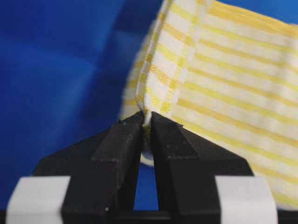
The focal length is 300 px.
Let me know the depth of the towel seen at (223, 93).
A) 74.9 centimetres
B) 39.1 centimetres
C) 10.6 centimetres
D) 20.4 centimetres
D) 20.4 centimetres
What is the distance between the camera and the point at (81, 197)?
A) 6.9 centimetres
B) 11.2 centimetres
A) 6.9 centimetres
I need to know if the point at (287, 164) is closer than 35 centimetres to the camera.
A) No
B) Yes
B) Yes
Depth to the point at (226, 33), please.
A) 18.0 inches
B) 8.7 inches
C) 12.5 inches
B) 8.7 inches
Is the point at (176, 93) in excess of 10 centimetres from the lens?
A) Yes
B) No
A) Yes
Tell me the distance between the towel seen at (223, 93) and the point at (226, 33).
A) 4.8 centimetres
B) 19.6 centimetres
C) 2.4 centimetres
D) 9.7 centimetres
A) 4.8 centimetres
